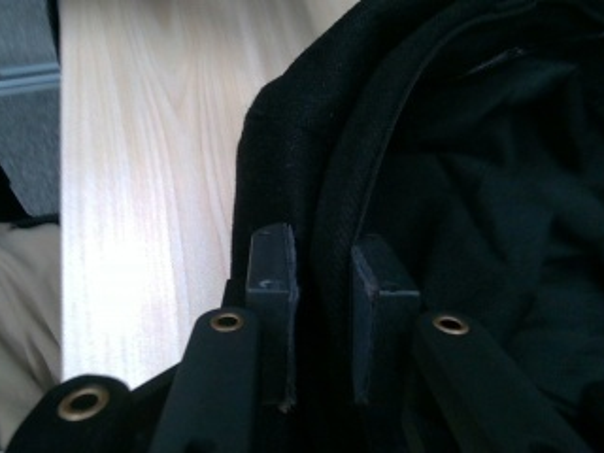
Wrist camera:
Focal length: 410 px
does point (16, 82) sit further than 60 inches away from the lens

No.

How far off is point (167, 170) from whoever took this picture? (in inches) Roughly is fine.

Maybe 9 inches.

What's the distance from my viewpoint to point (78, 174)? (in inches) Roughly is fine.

Around 8 inches.

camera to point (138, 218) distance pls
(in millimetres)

208 millimetres from the camera.

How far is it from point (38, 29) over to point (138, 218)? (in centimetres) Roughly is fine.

Around 120 centimetres, point to point.

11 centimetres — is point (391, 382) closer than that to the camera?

Yes.

